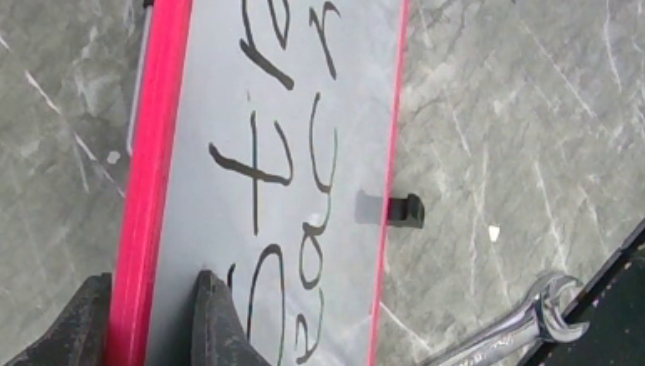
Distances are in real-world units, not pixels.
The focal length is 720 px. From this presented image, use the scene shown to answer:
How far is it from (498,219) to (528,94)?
8.7 centimetres

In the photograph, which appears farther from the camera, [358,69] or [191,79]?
[358,69]

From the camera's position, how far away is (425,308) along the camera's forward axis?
44.5 centimetres

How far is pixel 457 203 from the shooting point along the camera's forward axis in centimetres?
46.5

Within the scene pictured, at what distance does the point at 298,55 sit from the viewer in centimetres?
21.1

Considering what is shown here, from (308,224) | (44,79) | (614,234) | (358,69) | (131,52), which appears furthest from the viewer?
(614,234)

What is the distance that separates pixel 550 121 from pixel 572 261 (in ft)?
0.30

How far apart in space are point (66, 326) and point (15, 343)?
25.4 cm

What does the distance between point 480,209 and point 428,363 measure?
0.333 feet

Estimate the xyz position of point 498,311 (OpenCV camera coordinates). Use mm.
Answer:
(106, 80, 471)

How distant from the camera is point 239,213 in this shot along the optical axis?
0.16 metres

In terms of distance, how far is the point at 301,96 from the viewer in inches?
8.57

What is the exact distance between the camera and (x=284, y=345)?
0.684 feet

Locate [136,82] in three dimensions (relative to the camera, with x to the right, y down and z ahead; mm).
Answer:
(-99, -53, 373)

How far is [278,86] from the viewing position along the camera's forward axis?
0.19m

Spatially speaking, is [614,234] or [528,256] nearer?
[528,256]

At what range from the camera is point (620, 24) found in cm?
55.0

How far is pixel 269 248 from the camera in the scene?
0.19m

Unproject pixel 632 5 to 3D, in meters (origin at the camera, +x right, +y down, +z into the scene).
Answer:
(0.213, -0.124, 0.557)

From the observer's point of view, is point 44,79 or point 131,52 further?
point 131,52

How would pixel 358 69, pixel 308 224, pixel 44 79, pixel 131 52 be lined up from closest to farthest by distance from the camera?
pixel 308 224 → pixel 358 69 → pixel 44 79 → pixel 131 52

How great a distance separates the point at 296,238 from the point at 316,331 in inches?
1.92

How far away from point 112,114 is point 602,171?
33.5 cm
